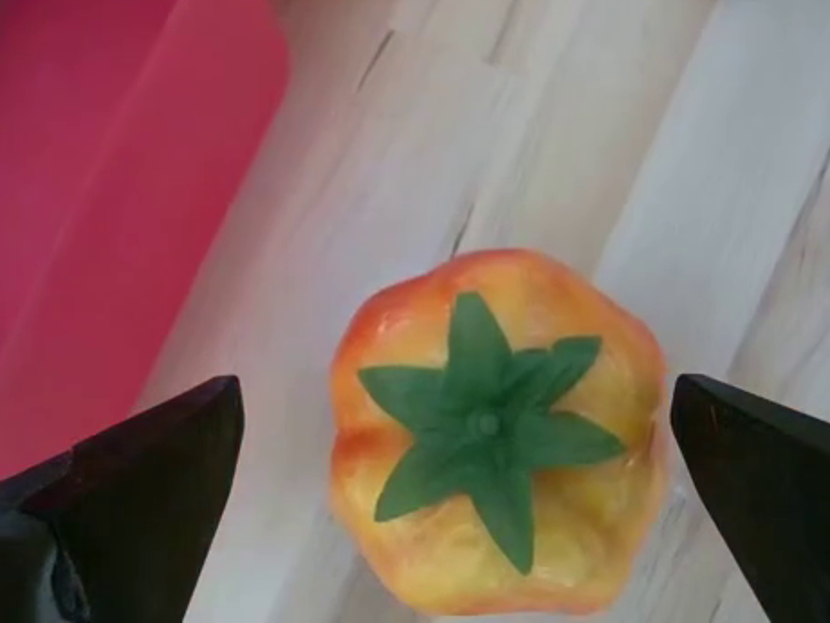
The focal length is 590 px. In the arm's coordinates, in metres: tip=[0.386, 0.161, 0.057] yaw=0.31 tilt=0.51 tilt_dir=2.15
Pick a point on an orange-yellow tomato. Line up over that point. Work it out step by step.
Orange-yellow tomato: pixel (493, 432)
Going straight down, the gripper lands at: (458, 406)
Error right in the image ≈ 0.007 m
Error up in the image ≈ -0.004 m
Image right, in the arm's axes = (cos(yaw), sin(yaw)) = (cos(0.31), sin(0.31)) = (0.952, 0.305)
Image up, in the arm's axes = (-sin(yaw), cos(yaw)) = (-0.305, 0.952)
Move = error right × image right + error up × image up = 0.007 × (0.952, 0.305) + (-0.004) × (-0.305, 0.952) = (0.008, -0.002) m
Goal = tip + move = (0.386, 0.161) + (0.008, -0.002) = (0.394, 0.159) m
Distance to move = √(0.008² + (-0.002)²) = 0.008 m
Lined up already (within 0.02 m)? 0.008 < 0.02, so yes
